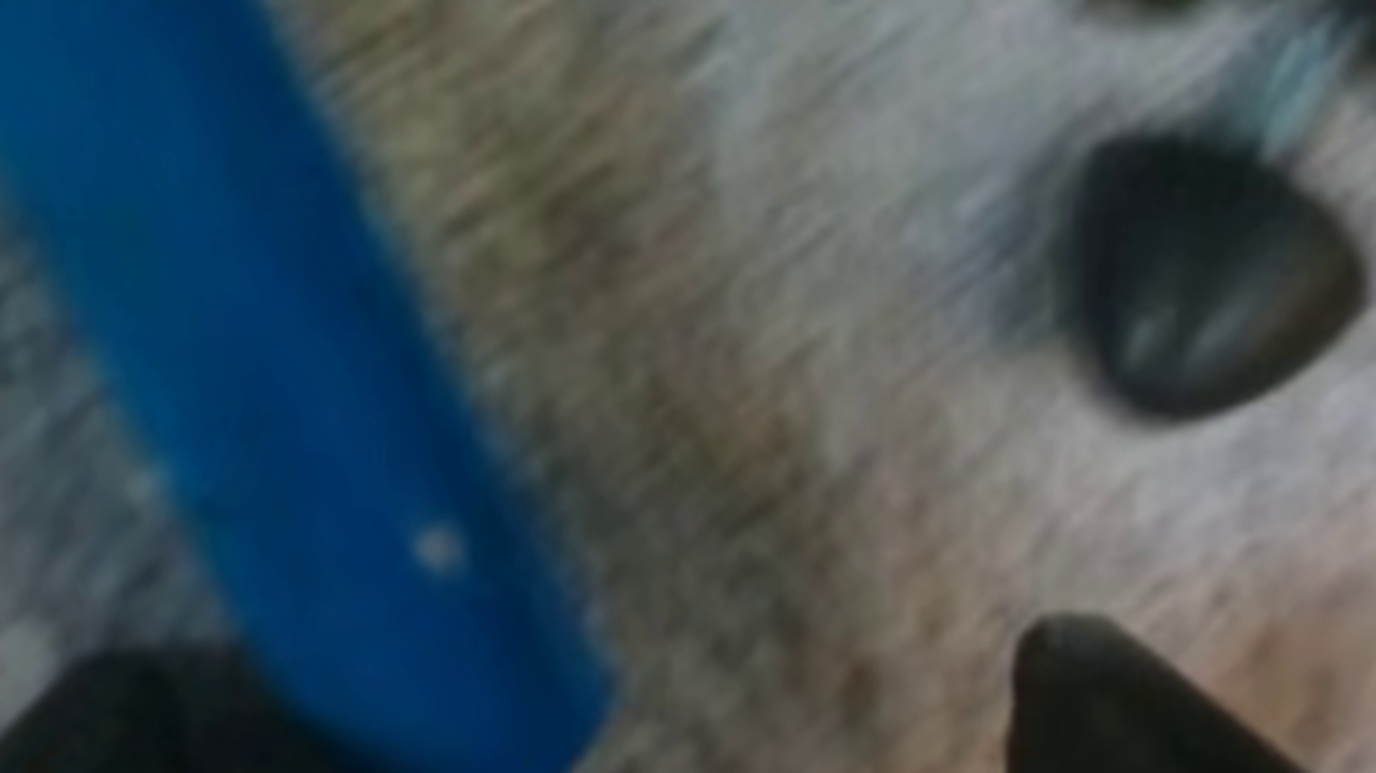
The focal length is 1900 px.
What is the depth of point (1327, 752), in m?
0.142
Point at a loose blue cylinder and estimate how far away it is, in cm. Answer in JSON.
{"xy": [207, 255], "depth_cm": 10.1}
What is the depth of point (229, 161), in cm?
10.0
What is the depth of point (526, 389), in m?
0.122
